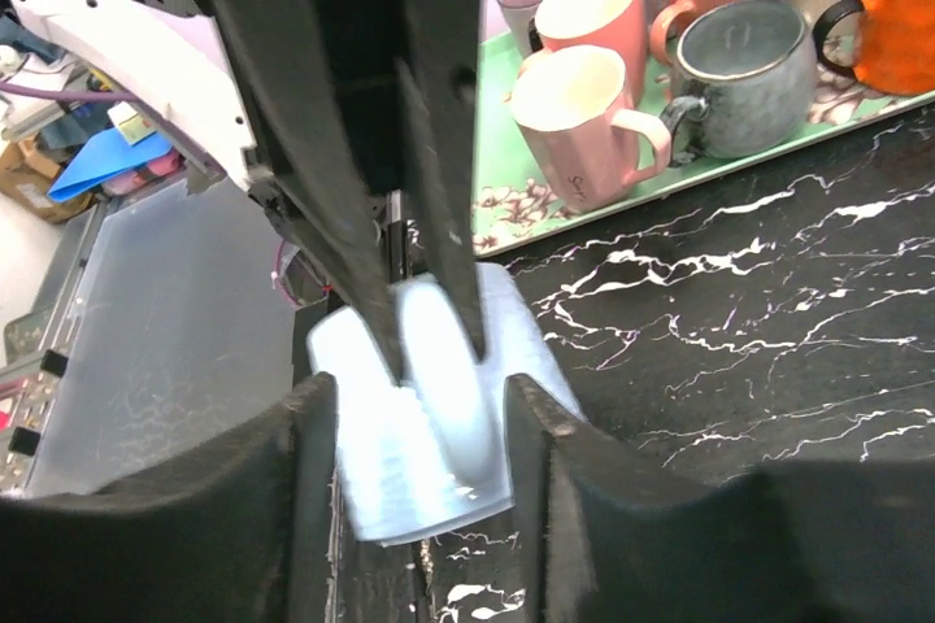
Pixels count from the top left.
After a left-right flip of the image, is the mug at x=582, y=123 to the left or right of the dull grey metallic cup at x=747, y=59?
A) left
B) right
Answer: B
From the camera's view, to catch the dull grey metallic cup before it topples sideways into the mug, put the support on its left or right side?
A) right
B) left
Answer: B
